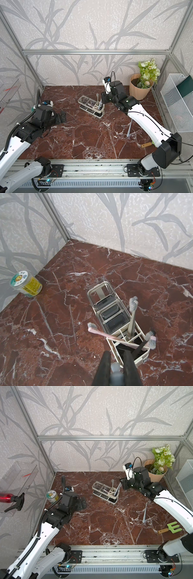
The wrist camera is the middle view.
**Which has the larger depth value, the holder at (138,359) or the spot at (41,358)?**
spot at (41,358)

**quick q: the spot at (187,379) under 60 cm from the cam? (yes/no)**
Yes

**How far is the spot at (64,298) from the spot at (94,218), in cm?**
36.2

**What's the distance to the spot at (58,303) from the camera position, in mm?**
542

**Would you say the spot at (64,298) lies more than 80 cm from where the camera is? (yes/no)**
No

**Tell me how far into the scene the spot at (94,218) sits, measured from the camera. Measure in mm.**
560

